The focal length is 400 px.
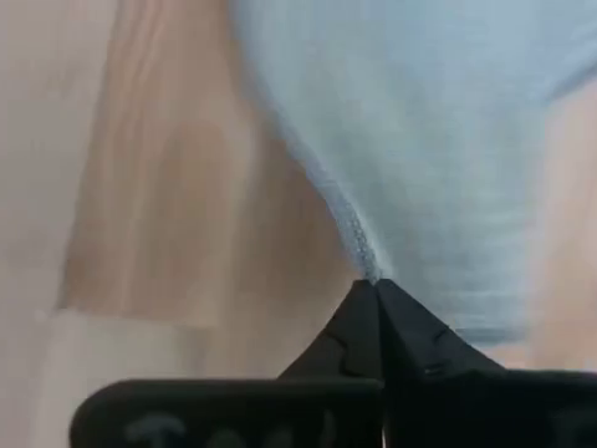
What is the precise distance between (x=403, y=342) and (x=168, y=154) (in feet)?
0.273

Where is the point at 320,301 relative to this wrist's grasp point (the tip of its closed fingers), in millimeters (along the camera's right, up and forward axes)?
(-11, -7, 28)

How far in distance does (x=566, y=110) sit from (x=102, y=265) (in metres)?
0.176

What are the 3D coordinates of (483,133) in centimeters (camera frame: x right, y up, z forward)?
(6.8, 3.3, 14.4)

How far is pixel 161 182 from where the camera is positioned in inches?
4.62

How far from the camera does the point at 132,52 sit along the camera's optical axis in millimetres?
110

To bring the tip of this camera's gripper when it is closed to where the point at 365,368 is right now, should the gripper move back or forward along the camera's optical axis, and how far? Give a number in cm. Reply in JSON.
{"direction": "back", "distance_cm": 4.6}

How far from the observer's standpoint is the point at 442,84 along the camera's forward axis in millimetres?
136

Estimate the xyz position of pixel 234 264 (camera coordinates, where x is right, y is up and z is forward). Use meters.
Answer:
(-0.019, -0.013, 0.127)

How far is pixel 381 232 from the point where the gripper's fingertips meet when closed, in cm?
3.6

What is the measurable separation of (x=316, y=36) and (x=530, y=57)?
8.5 centimetres

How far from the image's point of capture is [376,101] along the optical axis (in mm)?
131

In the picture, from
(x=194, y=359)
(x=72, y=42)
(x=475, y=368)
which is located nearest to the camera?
(x=475, y=368)

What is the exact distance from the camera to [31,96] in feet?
0.348

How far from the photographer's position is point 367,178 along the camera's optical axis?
0.441ft

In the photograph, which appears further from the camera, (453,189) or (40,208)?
(453,189)

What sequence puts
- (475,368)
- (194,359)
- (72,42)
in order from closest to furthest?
(475,368) → (72,42) → (194,359)

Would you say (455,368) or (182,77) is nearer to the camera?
(455,368)

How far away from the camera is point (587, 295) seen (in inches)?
6.79

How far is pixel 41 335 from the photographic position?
115mm

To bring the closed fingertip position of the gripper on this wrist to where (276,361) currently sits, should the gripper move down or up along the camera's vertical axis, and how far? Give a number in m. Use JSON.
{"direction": "down", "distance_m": 0.027}

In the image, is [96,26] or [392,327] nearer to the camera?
[392,327]

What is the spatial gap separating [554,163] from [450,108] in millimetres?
55

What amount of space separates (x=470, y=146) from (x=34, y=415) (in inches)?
6.38

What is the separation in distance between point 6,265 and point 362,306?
0.307 ft

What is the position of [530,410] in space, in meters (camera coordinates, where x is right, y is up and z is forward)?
(0.020, -0.016, 0.034)

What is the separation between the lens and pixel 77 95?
10.9 centimetres
